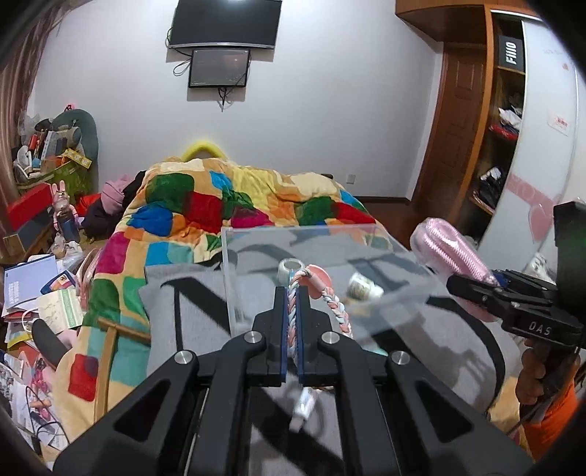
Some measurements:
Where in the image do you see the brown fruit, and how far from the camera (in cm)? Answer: not in view
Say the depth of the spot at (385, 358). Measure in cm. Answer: 6.5
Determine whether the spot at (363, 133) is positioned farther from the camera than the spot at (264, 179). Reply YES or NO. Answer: YES
